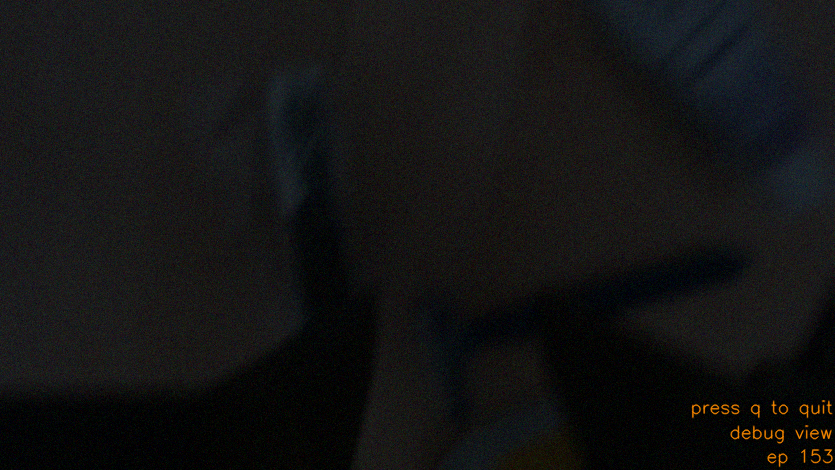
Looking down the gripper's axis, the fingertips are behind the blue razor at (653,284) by 1.3 inches.
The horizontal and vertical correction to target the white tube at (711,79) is 2.7 inches right and 2.3 inches up.
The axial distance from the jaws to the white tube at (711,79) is 0.9 inches.
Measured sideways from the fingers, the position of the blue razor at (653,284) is 2.7 inches right.
